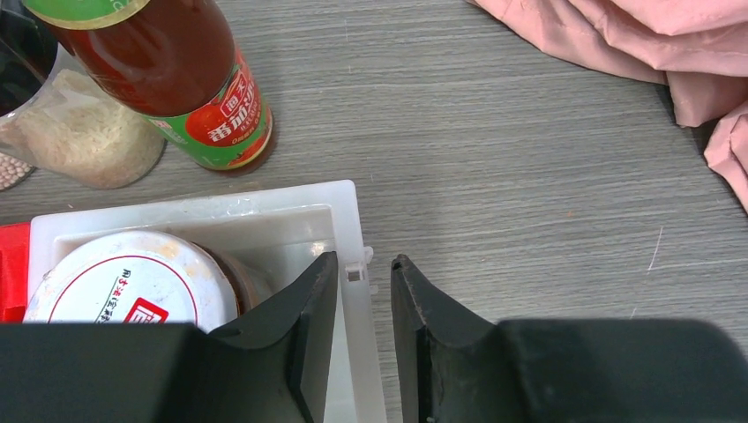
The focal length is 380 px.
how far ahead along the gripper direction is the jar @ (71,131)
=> 2.1 inches
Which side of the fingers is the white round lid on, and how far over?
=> 2.6 inches left
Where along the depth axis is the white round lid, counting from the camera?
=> 4.5 inches
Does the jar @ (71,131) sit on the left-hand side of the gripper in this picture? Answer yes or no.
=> yes
